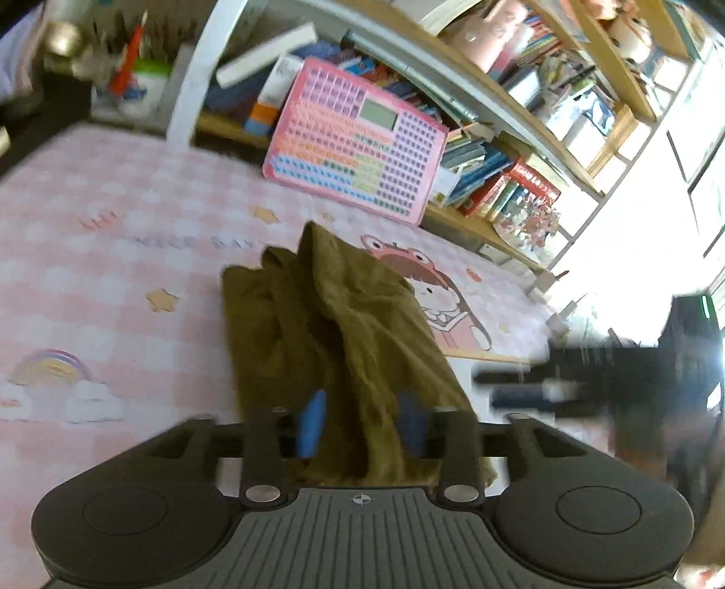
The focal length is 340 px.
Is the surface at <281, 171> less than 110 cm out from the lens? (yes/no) yes
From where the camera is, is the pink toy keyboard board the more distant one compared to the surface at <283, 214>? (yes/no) yes
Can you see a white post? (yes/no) yes
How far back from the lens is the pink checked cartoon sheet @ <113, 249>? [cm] About 23.6 cm from the camera.
